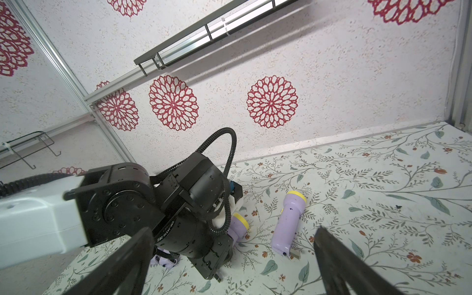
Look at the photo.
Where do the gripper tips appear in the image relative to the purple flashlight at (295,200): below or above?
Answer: In the image, the gripper tips are below the purple flashlight at (295,200).
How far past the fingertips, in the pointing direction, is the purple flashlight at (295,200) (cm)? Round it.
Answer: Looks like 21 cm.
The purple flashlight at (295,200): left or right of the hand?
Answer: The purple flashlight at (295,200)? right.
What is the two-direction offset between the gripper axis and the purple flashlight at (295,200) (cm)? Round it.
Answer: Shift 13 cm right and 17 cm down.
